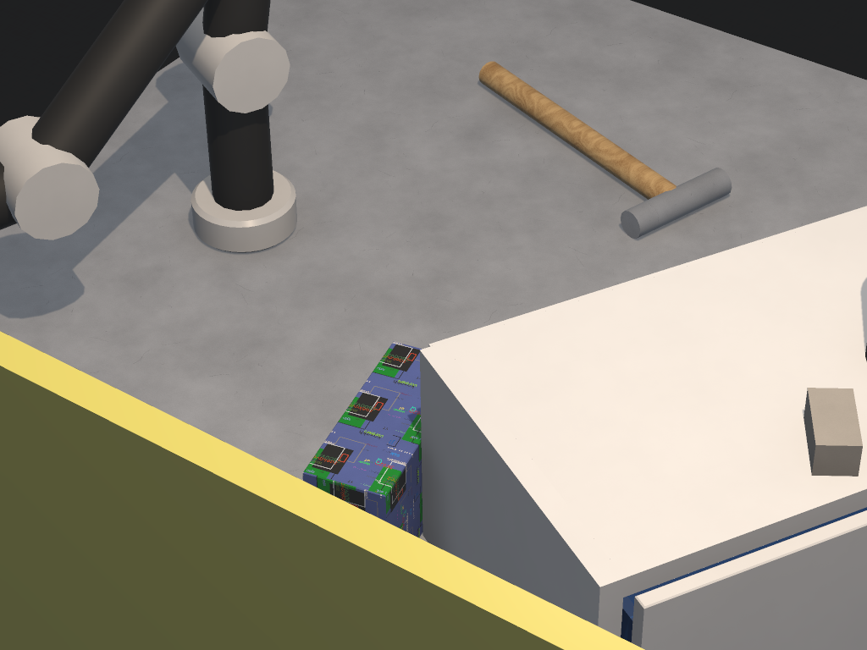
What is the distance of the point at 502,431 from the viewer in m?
1.470

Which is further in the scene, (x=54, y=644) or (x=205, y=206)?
(x=205, y=206)

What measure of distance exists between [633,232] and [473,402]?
19.21 inches

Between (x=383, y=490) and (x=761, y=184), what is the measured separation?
2.019 feet

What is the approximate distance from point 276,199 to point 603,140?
314mm

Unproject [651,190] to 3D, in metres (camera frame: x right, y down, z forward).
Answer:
(0.197, -0.122, 1.968)

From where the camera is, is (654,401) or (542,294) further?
(542,294)

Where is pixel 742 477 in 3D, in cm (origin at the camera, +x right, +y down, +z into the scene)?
(20.4, 10.1, 143.3)

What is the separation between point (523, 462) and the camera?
4.743 feet

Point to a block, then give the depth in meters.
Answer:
[832,432], 1.427 meters

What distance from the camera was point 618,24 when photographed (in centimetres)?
222.8

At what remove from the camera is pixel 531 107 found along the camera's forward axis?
81.73 inches

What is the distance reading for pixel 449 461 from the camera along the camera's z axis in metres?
1.549

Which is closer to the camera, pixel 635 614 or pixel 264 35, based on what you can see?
pixel 635 614

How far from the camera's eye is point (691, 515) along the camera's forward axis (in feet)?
4.612

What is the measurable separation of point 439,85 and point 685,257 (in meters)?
0.357

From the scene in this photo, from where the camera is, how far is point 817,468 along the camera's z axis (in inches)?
56.30

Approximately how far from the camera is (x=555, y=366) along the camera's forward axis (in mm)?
1523
